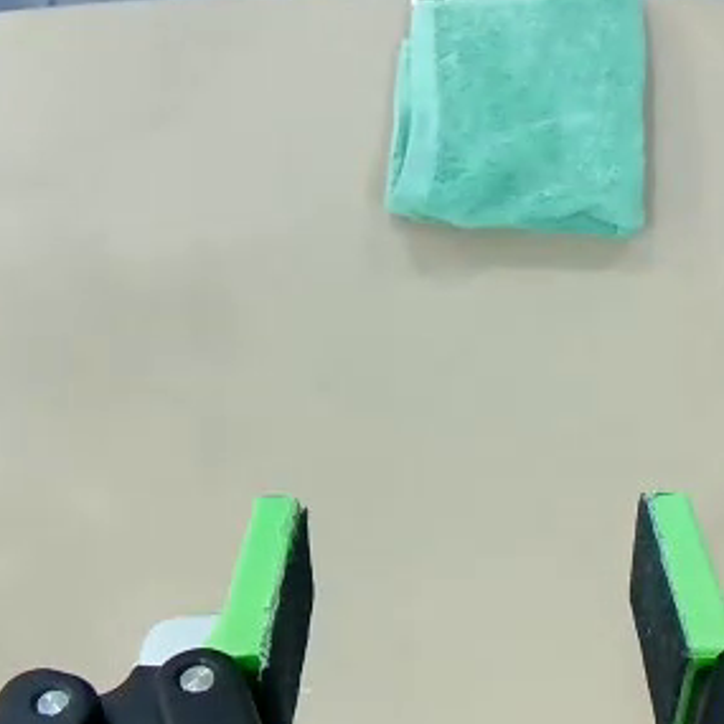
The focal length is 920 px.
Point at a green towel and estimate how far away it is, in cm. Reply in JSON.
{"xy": [516, 85], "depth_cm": 60.6}
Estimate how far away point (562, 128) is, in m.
0.588
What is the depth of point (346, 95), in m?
0.643
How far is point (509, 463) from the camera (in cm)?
54.5
